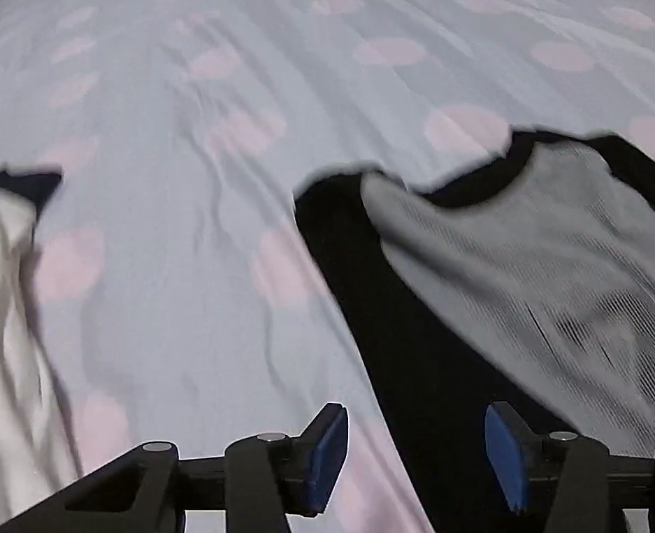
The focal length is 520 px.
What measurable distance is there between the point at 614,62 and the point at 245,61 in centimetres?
38.1

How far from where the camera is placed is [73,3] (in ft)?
2.565

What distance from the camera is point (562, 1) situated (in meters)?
0.553

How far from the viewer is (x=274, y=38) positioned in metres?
0.530

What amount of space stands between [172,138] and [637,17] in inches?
22.32

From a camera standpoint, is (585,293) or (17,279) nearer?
(585,293)

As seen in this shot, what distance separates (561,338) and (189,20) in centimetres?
58.4

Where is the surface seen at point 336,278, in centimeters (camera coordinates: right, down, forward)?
(0.5, 0.6, 29.4)

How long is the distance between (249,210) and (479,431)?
211mm

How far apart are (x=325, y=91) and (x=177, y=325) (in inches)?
9.82

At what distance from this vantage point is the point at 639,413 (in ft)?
0.739

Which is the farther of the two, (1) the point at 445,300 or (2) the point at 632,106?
(2) the point at 632,106

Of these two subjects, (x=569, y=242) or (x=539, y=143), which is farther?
(x=539, y=143)

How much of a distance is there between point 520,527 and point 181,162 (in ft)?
1.151

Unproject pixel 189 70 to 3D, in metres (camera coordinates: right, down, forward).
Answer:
(-0.151, -0.203, 0.509)

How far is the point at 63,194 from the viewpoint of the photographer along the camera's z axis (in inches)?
16.05

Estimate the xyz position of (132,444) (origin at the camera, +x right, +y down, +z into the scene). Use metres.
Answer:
(-0.110, 0.094, 0.261)

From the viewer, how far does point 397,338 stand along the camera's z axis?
0.266 meters

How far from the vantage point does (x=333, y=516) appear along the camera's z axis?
225mm

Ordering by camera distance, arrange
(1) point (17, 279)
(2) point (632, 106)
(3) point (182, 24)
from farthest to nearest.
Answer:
(3) point (182, 24)
(2) point (632, 106)
(1) point (17, 279)

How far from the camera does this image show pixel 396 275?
28.8 centimetres

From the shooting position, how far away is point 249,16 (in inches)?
22.95

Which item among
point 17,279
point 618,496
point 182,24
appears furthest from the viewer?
point 182,24
